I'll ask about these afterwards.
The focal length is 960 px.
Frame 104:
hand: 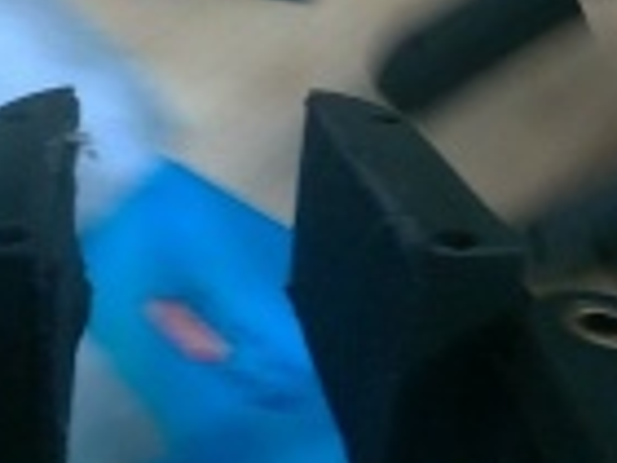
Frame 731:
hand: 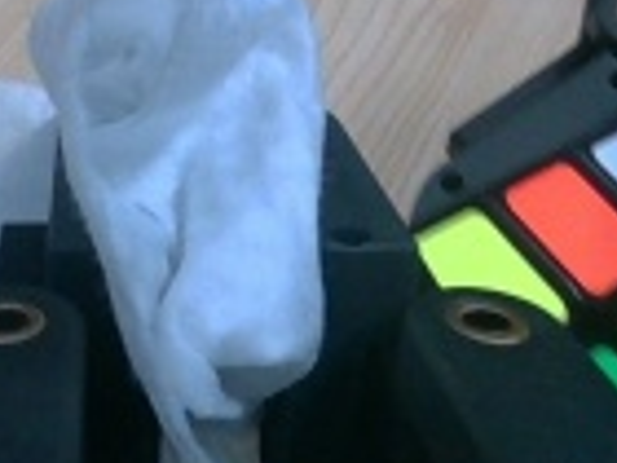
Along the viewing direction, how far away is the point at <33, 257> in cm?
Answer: 8.8
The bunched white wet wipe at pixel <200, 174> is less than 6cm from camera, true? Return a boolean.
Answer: False
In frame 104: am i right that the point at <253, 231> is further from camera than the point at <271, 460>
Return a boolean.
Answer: True
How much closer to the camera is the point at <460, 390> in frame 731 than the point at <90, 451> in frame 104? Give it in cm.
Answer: 12.1
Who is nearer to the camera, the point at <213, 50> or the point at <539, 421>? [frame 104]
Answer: point at <539, 421>
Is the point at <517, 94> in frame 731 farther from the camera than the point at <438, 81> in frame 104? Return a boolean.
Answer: False
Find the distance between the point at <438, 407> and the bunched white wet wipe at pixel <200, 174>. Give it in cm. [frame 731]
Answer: 2.5
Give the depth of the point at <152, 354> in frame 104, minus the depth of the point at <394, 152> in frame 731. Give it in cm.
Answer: -11.0
